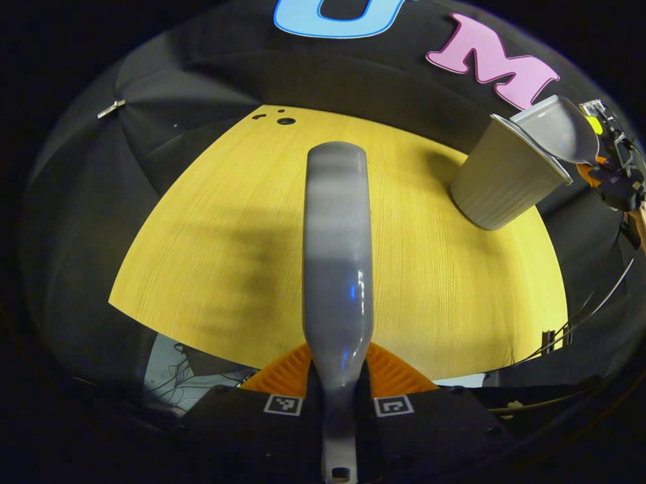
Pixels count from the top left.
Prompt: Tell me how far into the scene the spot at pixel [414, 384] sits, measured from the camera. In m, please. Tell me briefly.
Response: The spot at pixel [414, 384] is at a depth of 0.075 m.

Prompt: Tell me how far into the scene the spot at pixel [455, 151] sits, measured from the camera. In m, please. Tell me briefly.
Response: The spot at pixel [455, 151] is at a depth of 0.552 m.

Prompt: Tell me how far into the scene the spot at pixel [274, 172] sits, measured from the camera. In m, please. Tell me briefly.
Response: The spot at pixel [274, 172] is at a depth of 0.399 m.

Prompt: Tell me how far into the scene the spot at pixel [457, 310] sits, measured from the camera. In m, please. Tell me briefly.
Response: The spot at pixel [457, 310] is at a depth of 0.288 m.

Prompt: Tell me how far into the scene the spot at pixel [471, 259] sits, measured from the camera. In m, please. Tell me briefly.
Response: The spot at pixel [471, 259] is at a depth of 0.343 m.

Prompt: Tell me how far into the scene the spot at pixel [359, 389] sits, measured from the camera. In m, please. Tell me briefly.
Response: The spot at pixel [359, 389] is at a depth of 0.083 m.

